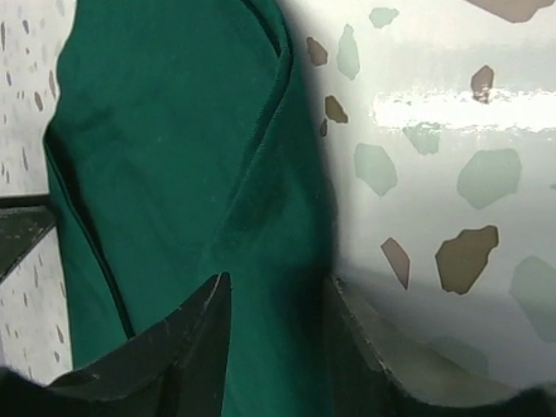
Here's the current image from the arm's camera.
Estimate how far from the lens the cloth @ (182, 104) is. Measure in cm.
19.8 centimetres.
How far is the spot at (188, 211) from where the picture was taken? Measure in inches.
8.1 inches.
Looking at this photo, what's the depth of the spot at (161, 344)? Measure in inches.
3.5 inches.
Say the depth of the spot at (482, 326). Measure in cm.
11.4 centimetres.
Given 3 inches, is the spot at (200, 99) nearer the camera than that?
No.
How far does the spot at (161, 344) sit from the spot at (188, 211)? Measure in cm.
12.0 centimetres.
